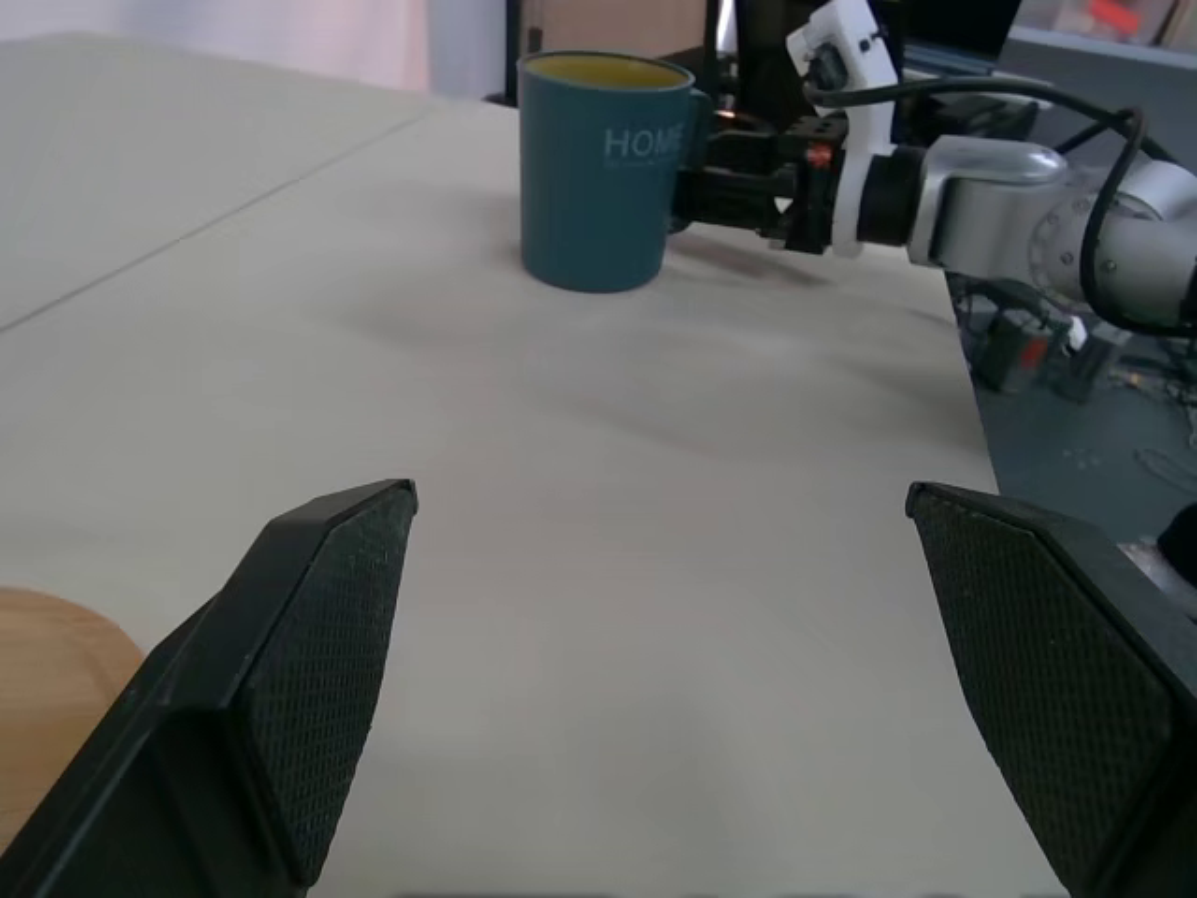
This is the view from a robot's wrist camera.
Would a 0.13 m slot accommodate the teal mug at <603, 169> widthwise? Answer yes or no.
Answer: Yes
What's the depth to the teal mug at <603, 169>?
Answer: Maybe 322 mm.
